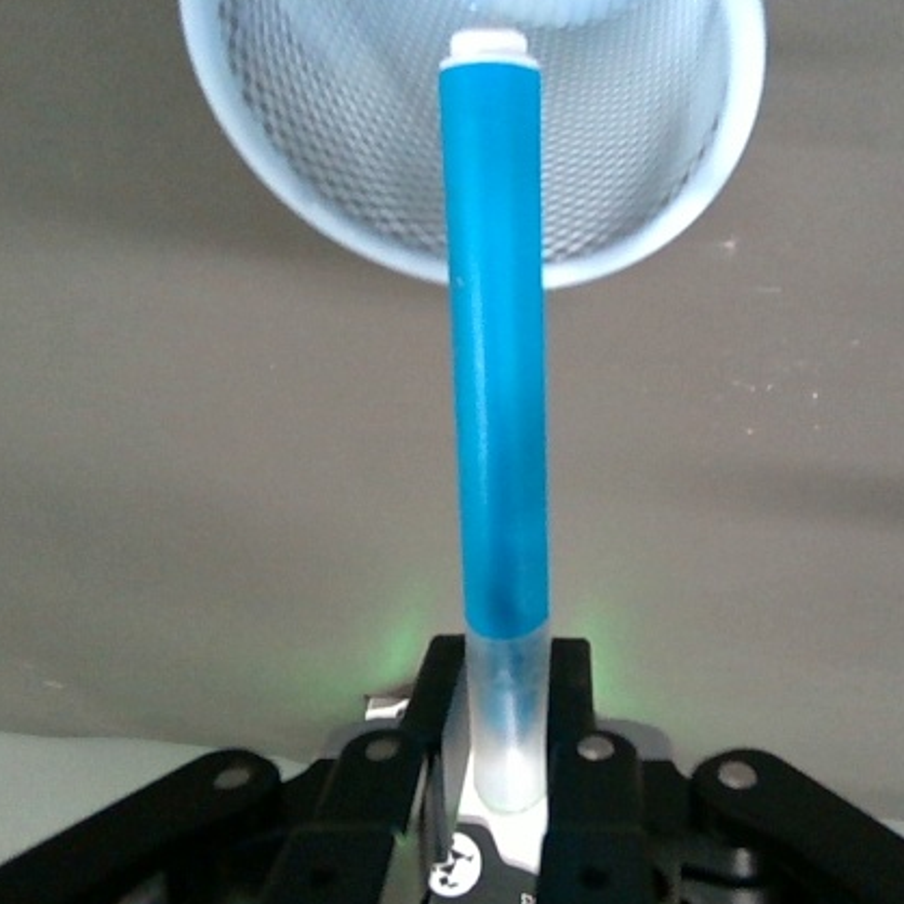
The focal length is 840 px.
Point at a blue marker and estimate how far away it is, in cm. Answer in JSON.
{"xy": [489, 76], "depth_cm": 11.6}
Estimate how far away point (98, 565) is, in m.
0.518
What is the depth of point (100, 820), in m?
0.102
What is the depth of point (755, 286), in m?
0.292
